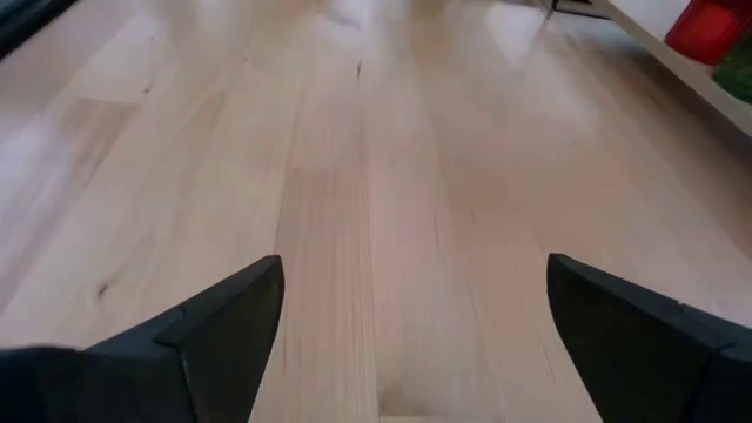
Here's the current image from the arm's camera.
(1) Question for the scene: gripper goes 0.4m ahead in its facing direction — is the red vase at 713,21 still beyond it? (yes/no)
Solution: no
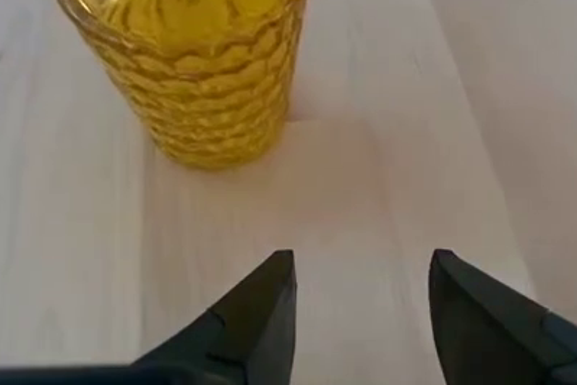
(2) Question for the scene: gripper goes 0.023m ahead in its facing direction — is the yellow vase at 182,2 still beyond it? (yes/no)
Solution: yes
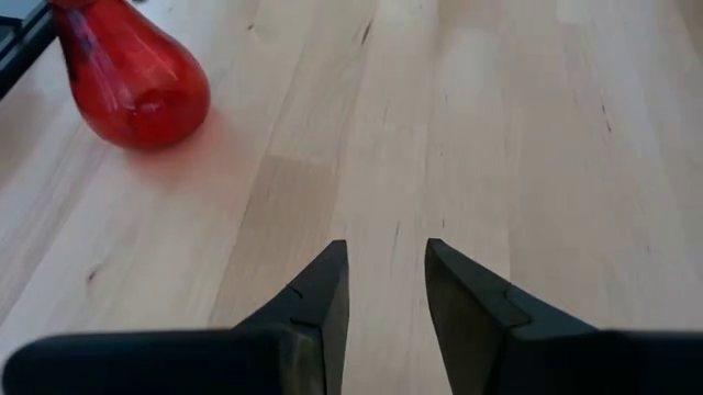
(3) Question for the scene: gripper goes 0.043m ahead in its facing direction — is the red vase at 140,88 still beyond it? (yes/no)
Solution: yes
